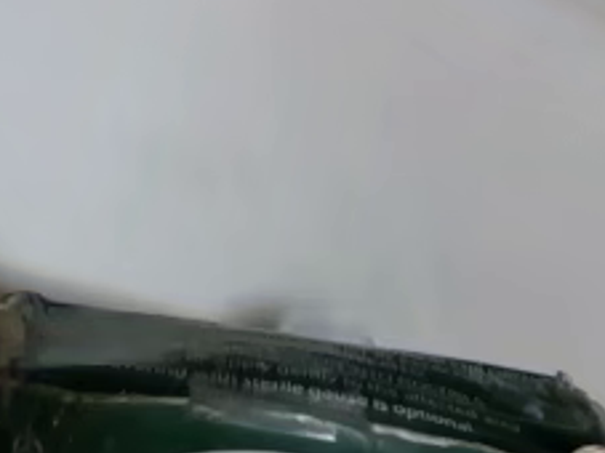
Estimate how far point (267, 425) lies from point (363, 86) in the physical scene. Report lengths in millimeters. 419 mm
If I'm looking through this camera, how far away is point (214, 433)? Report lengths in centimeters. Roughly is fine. 7 cm
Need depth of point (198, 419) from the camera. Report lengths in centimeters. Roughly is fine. 7 cm
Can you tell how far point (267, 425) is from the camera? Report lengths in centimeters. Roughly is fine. 7 cm
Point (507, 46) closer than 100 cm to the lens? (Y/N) Y
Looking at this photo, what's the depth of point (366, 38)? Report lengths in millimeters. 456 mm
